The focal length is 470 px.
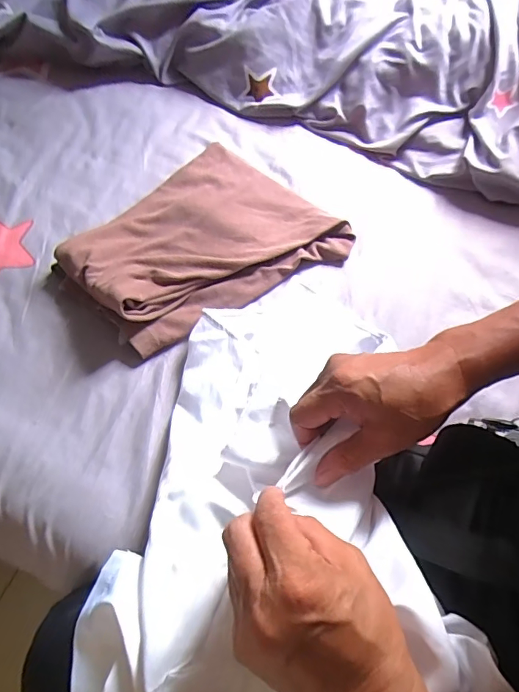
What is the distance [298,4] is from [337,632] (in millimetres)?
841

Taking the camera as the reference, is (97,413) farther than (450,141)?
No

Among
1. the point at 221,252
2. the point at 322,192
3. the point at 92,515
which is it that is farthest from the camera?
the point at 322,192

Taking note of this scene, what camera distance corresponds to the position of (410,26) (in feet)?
2.25

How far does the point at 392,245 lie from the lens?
2.062ft

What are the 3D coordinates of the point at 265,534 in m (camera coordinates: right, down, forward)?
(0.004, 0.105, 0.260)

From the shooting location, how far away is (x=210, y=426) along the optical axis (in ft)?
1.59

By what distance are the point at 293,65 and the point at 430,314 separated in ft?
1.52

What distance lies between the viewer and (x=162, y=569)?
1.170 ft

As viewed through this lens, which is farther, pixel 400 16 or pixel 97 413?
pixel 400 16

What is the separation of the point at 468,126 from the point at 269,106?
0.982 feet

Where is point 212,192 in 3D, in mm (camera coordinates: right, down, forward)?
(-65, -212, 642)

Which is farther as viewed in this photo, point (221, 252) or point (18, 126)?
point (18, 126)

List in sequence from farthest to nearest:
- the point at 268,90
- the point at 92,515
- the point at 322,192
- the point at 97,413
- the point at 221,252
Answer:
1. the point at 268,90
2. the point at 322,192
3. the point at 221,252
4. the point at 97,413
5. the point at 92,515

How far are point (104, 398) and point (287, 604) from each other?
36.3cm

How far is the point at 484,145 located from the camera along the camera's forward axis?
65.4 cm

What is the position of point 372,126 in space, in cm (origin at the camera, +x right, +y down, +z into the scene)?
(17.2, -33.4, 70.9)

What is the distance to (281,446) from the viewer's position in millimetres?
408

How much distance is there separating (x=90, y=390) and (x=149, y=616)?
0.895ft

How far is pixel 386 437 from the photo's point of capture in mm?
333

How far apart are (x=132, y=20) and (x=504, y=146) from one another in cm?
60.8

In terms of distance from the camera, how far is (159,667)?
1.005 ft

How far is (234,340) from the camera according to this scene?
1.712ft
